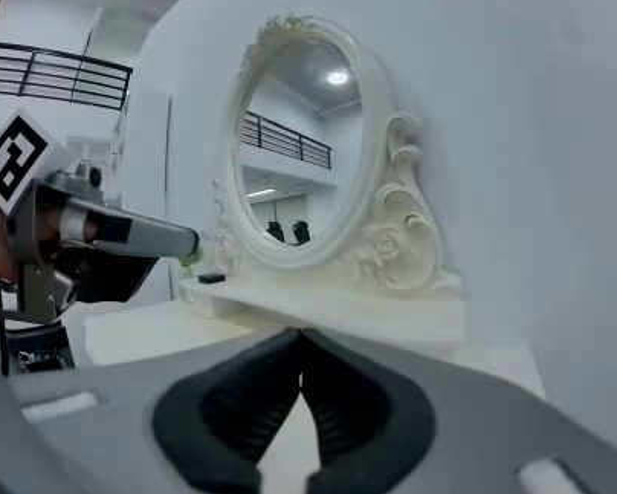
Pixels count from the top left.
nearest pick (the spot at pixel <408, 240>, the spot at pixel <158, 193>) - The spot at pixel <408, 240>
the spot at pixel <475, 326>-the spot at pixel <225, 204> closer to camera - The spot at pixel <475, 326>
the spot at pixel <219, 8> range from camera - 79.2 centimetres
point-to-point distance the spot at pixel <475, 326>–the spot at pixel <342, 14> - 75.1 centimetres
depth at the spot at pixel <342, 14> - 40.5 centimetres
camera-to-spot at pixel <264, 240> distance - 61.5 centimetres
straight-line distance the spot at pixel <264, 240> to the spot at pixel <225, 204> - 20.0 centimetres
